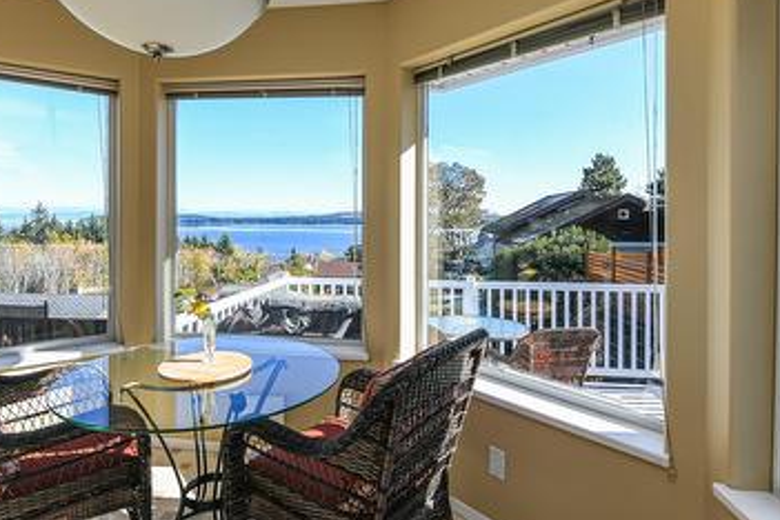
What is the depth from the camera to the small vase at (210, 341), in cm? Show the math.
Edge pixels: (209, 316), (209, 361)
Actual size across the view ≈ 19.6 cm
Size in pixels = 361 - 316 = 45 px
Focal length ≈ 520 px
Depth = focal length * actual size / size in pixels = 520 * 19.6 / 45 = 226.5 cm
